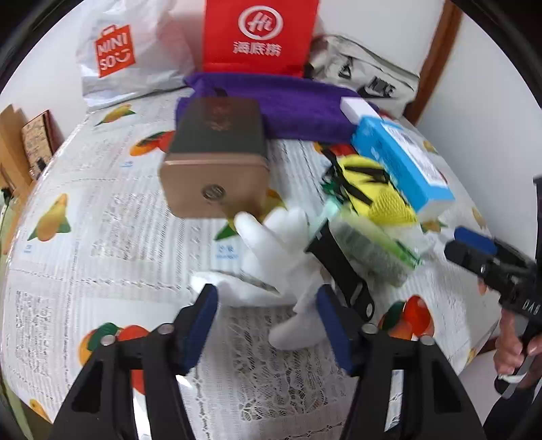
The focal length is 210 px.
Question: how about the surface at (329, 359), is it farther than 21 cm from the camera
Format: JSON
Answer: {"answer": false}

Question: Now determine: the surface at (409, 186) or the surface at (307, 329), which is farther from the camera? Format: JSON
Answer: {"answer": "surface at (409, 186)"}

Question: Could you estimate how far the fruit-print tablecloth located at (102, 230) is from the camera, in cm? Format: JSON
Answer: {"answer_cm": 14.9}

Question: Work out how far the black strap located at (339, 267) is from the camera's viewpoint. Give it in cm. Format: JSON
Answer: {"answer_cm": 13.0}

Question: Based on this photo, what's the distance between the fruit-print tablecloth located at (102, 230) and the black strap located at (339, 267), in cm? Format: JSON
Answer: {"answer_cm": 20.3}

